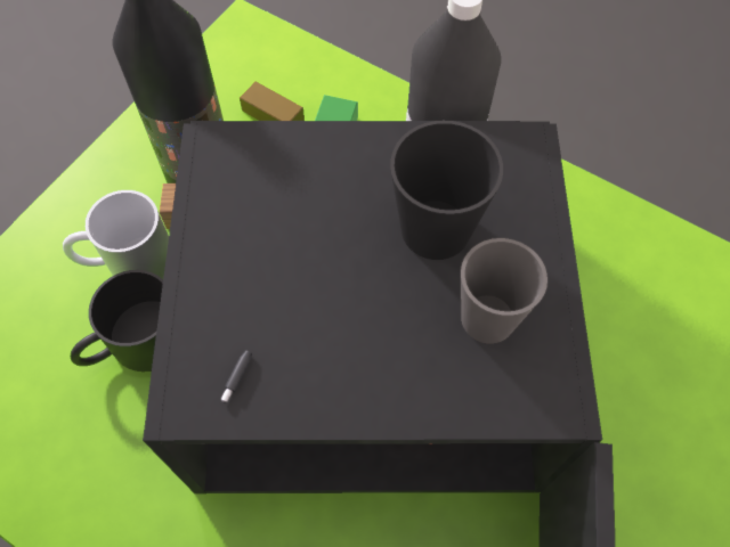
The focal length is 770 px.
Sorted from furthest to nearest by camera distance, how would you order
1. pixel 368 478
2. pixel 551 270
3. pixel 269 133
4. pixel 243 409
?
1. pixel 368 478
2. pixel 269 133
3. pixel 551 270
4. pixel 243 409

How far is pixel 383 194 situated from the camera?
705 millimetres

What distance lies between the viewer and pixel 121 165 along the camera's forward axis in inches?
38.27

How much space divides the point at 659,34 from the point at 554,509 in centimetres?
167.7

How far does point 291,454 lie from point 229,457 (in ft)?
0.209

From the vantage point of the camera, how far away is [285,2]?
6.784ft

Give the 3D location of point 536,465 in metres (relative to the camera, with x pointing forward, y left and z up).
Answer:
(0.773, -0.173, -0.194)

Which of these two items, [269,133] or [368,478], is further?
[368,478]

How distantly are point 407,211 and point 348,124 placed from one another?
0.562ft

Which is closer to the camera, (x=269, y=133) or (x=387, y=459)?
(x=269, y=133)

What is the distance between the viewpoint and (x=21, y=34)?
2.009m

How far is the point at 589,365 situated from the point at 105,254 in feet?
1.655

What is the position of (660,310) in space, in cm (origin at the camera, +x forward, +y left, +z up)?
(88.5, -34.2, -4.3)

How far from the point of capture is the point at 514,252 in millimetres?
598

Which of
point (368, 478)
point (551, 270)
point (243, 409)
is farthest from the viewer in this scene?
point (368, 478)

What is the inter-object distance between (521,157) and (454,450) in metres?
0.308

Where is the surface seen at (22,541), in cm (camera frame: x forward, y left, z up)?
(76.5, 34.2, -26.8)

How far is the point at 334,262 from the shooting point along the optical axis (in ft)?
2.206

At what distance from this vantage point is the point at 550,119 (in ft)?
6.215

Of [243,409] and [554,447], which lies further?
[554,447]

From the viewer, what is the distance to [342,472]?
0.786 metres

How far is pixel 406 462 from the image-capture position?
79.1cm

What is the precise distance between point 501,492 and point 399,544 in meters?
0.117
